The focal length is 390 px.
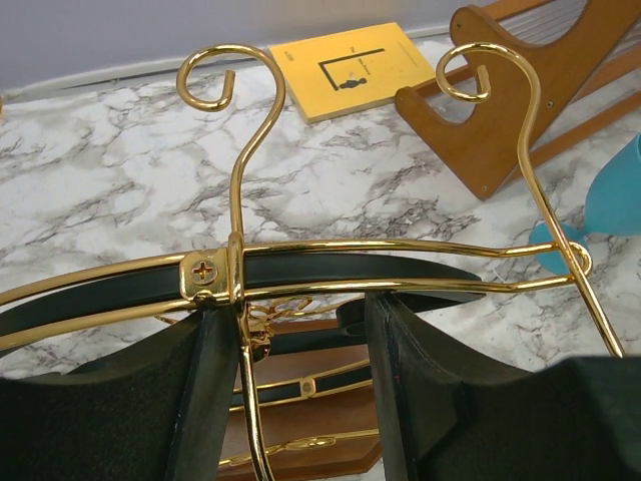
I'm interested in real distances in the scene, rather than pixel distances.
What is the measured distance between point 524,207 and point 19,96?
0.670 m

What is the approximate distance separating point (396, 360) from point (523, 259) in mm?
434

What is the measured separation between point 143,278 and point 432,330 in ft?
0.281

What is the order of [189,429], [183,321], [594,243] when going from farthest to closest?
[594,243] → [183,321] → [189,429]

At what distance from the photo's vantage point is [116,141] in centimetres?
48.4

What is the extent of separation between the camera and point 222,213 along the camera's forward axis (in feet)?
1.482

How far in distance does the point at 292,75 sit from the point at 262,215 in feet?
0.735

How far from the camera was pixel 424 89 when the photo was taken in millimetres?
543

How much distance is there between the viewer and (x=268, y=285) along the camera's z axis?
123mm

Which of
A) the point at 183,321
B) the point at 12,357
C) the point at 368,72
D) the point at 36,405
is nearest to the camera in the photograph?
the point at 36,405

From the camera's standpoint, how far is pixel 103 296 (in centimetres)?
11.9

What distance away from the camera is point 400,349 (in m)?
0.088

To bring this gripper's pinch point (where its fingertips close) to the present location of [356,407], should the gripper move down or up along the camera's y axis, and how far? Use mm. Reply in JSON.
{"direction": "down", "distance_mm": 131}

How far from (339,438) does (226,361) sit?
27.8cm

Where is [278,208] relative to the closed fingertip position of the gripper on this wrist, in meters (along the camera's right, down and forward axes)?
(-0.046, -0.062, 0.312)

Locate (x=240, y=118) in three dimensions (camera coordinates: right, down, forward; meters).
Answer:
(-0.110, -0.168, 0.519)

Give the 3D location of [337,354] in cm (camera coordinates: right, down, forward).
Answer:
(1.2, 10.5, 38.2)

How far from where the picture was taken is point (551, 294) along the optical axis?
1.459 feet

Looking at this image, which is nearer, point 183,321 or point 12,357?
point 183,321

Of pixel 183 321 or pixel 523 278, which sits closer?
pixel 183 321

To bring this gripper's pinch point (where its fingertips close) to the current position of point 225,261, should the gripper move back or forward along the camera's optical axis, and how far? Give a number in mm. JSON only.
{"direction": "back", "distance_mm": 27}

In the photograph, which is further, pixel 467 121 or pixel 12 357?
pixel 467 121

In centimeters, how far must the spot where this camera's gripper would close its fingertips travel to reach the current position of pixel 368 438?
26.0

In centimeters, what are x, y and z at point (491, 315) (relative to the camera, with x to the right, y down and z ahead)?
(18.2, 7.5, 42.6)

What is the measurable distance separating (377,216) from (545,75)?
21.7 centimetres

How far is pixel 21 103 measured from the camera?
0.499m

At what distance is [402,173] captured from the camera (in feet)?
1.650
